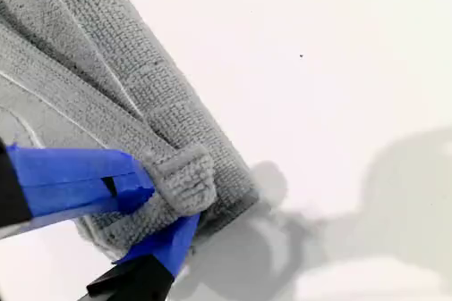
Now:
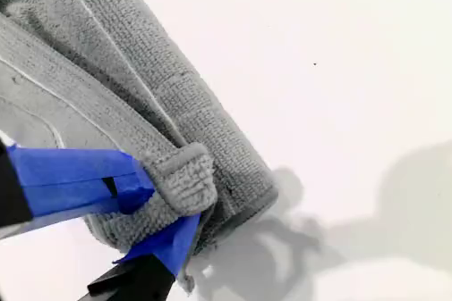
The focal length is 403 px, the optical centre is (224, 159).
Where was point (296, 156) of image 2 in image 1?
[279, 150]
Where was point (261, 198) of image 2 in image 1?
[242, 195]
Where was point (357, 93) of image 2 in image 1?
[343, 83]
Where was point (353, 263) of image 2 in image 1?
[338, 262]
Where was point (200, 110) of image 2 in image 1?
[174, 104]
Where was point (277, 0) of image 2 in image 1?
out of view
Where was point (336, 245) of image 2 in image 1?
[321, 243]
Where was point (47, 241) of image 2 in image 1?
[22, 238]
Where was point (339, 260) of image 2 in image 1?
[324, 259]
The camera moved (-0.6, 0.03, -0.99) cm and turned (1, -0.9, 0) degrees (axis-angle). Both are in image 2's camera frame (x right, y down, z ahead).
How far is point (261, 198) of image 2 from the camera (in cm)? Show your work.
Match in image 1: (242, 195)
Lens distortion: small
Without the rotation = (242, 195) rotated by (-1, 0.9, 0) degrees = (248, 202)
Shift in x = 248 - 261 = -13 px
Pixels from centre = 248 - 224 = 24 px
Depth = (focal length * move right - pixels from centre * move ahead) / shift = (403 * (-0.6) - 24 * (-0.99)) / (-13) = (-241.8 - (-23.76)) / (-13) = -218.04 / (-13) = 16.8 cm
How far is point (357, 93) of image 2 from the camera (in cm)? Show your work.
Match in image 1: (343, 83)
Lens distortion: small
Without the rotation = (343, 83) rotated by (-1, 0.9, 0) degrees = (350, 90)
Shift in x = 350 - 357 = -7 px, too small to triangulate
Estimated depth: about 16.3 cm
